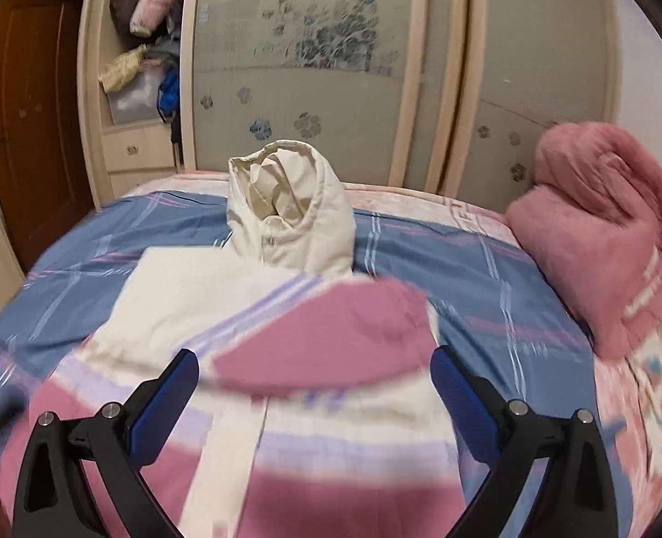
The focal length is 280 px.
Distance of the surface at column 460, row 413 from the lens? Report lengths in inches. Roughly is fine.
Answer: about 3 inches
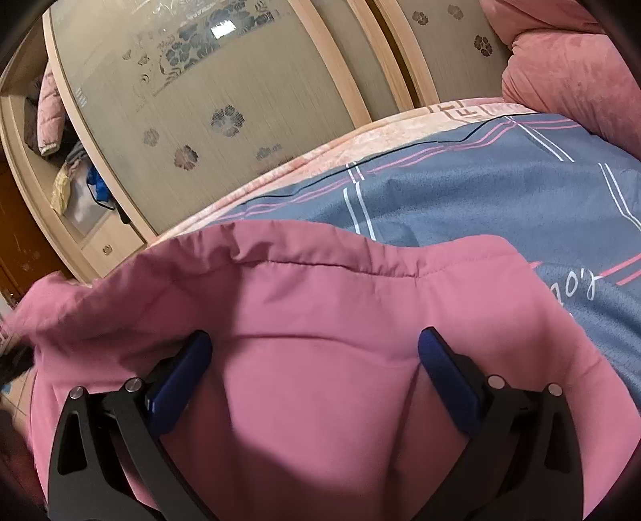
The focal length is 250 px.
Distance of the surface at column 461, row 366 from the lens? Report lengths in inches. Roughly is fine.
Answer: about 3 inches
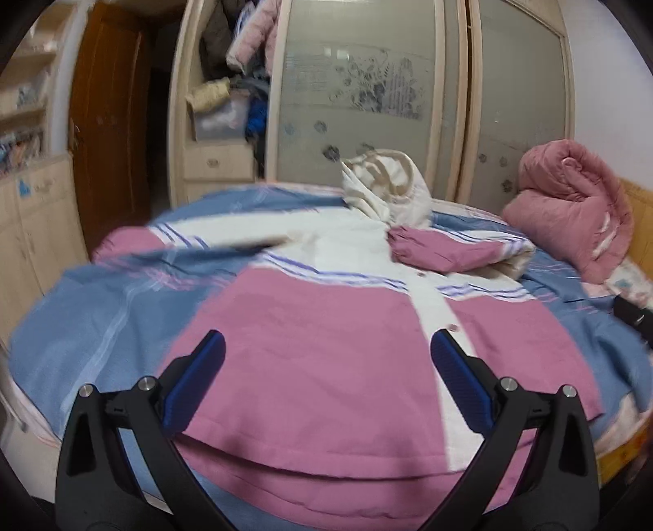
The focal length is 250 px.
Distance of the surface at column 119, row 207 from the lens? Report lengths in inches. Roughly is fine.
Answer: about 59 inches
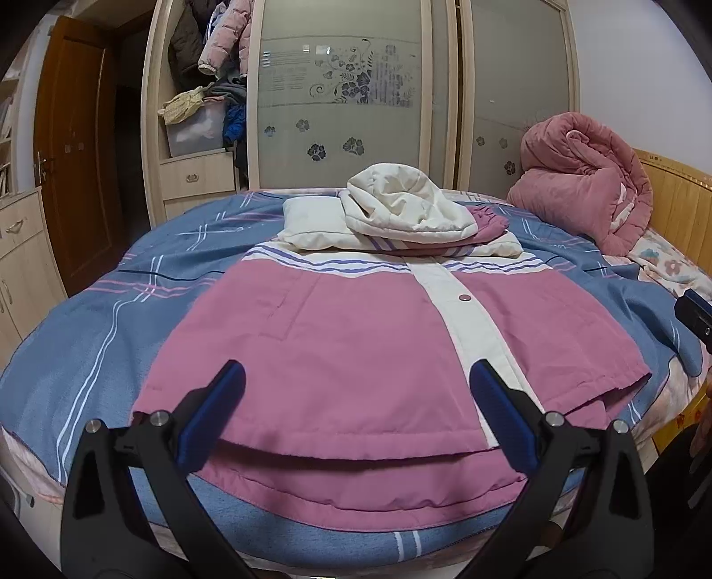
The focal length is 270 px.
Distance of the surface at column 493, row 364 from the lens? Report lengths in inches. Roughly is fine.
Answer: about 8 inches
